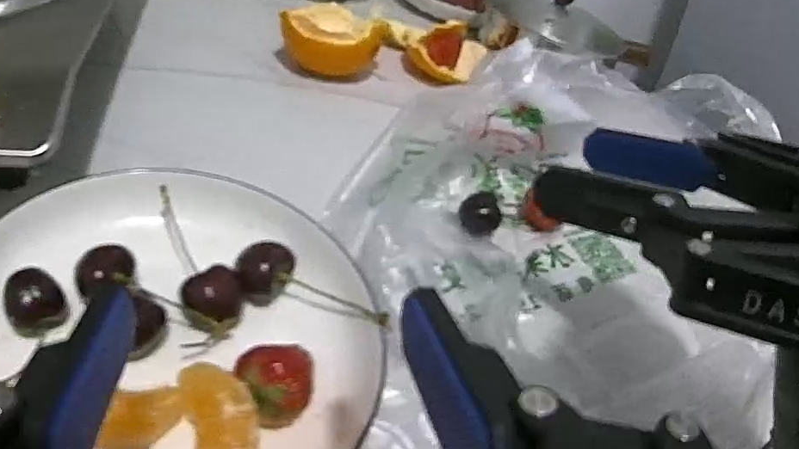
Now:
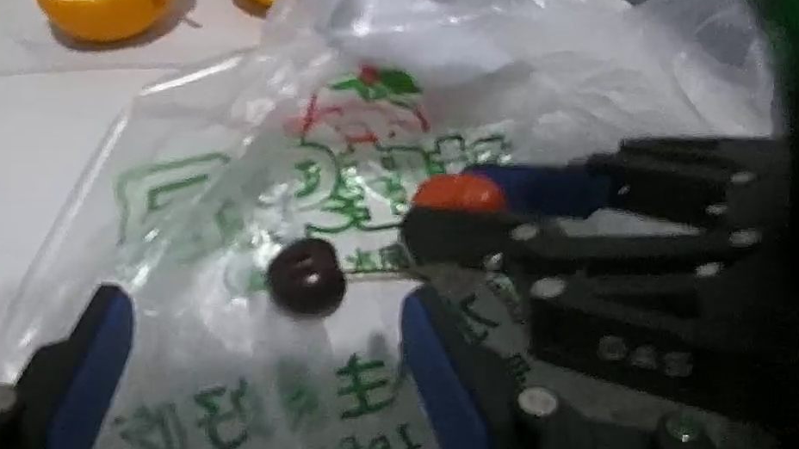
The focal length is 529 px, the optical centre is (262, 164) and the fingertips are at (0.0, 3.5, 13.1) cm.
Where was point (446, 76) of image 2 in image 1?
[558, 118]
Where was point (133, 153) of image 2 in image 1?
[403, 128]
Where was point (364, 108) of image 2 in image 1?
[510, 133]
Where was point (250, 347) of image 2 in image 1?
[451, 247]
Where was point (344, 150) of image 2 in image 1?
[493, 158]
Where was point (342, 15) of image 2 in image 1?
[516, 74]
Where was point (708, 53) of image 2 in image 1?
[703, 125]
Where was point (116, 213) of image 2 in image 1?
[389, 159]
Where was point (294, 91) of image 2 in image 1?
[482, 113]
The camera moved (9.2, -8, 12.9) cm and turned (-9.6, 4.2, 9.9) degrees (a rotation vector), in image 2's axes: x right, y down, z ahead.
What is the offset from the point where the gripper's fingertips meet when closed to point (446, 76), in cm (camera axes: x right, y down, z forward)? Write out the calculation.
Same point in image 1: (558, 118)
Lens distortion: too large to triangulate
Depth ≈ 17.5 cm
Right of the camera ≈ 6.4 cm
Down from the camera ≈ -3.1 cm
From the fingertips = (right, down, depth) - fingertips = (6.4, -3.1, 17.5) - (0.0, 3.5, 13.1) = (6.4, -6.6, 4.4) cm
Would closing now pinch that exact spot? no
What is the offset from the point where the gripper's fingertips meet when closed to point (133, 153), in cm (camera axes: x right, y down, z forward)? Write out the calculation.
Same point in image 1: (403, 128)
Lens distortion: small
Corrected for the turn = (403, 128) rotated by (9.6, -4.2, -9.9) degrees = (350, 18)
Disparity in x = 350 - 133 = 217 px
Pixels from centre = 350 - 262 = 88 px
Depth = (focal length * move right - pixels from centre * move ahead) / disparity = (529 * 9.2 - 88 * 12.9) / 217 = (4866.8 - 1135.2) / 217 = 3731.6 / 217 = 17.2 cm
Right of the camera = (x - centre x) * depth / focal length = (133 - 262) * 17.2 / 529 = -4.2 cm
Down from the camera = (y - centre y) * depth / focal length = (153 - 164) * 17.2 / 529 = -0.4 cm
From the fingertips = (right, down, depth) - fingertips = (-4.2, -0.4, 17.2) - (0.0, 3.5, 13.1) = (-4.2, -3.9, 4.1) cm
Would closing now pinch that exact spot? no
